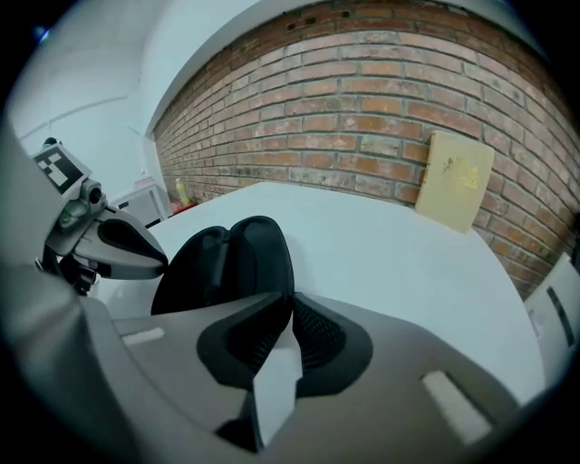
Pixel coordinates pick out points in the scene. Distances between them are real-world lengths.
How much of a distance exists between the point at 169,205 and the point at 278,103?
2345 mm

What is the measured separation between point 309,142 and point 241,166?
369 mm

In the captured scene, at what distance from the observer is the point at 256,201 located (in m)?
0.38

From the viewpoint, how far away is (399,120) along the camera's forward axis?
0.816 ft

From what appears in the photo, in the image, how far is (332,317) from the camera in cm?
6.8

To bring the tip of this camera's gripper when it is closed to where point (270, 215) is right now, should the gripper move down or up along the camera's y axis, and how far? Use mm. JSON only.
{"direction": "up", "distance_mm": 80}

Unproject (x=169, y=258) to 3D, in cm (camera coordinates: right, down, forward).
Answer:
(-20.2, 5.4, 18.4)

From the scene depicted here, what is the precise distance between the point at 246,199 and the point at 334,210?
254 mm

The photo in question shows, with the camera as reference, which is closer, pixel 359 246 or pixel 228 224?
pixel 359 246

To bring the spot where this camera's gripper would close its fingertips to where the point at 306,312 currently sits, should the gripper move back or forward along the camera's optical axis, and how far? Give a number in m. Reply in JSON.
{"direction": "back", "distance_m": 0.021}

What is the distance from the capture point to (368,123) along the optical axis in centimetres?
29.7

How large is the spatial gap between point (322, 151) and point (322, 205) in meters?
0.20

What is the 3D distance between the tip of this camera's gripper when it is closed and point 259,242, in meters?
0.08

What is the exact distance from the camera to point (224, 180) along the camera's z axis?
747 mm

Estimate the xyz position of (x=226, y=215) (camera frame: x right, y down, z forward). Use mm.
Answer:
(-155, -28, 315)

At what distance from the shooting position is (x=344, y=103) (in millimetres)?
300

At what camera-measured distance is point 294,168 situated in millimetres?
486

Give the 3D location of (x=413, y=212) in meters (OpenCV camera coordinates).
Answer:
(0.342, -0.040, 0.301)

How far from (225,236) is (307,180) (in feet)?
1.26

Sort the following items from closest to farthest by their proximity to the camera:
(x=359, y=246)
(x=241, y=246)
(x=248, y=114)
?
(x=241, y=246)
(x=359, y=246)
(x=248, y=114)

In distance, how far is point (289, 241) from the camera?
22.5 centimetres

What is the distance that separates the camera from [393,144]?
287 millimetres

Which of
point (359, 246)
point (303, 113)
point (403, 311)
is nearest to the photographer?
point (403, 311)

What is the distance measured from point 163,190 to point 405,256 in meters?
2.67

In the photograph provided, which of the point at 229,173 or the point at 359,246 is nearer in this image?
the point at 359,246

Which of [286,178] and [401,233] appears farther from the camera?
[286,178]

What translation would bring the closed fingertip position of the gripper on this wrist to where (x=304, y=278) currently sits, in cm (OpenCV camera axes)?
(2.6, 1.1, 5.5)
